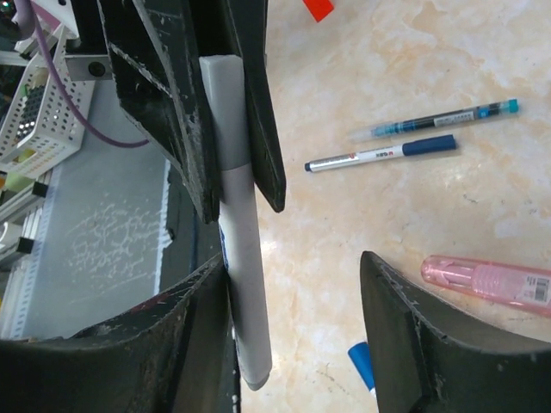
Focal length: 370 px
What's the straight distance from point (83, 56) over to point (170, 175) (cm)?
37 centimeters

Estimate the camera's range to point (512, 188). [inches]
10 inches

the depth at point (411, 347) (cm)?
8 centimeters

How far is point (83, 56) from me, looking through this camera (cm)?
15 centimeters

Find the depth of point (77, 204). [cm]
67 centimeters

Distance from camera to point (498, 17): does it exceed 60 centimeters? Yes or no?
no

